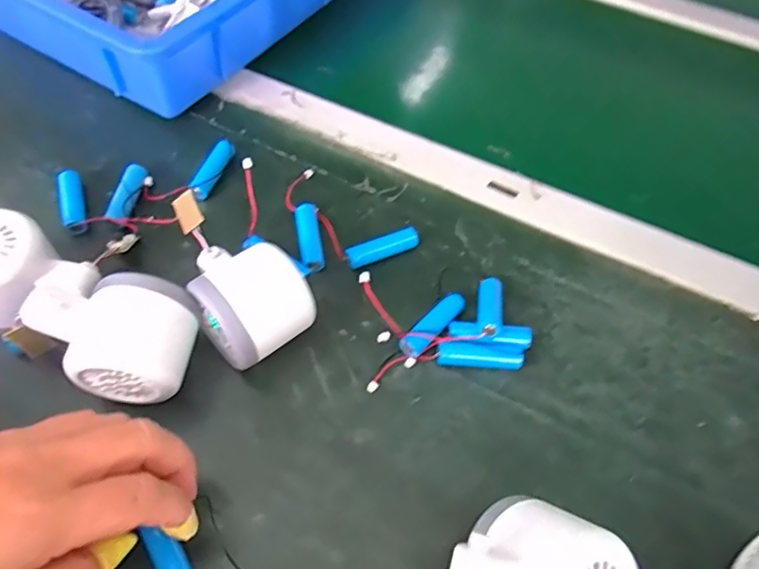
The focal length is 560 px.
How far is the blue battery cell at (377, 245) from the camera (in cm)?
38.5
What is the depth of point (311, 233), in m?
0.378
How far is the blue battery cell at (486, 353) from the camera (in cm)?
34.4
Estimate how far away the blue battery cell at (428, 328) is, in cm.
35.3
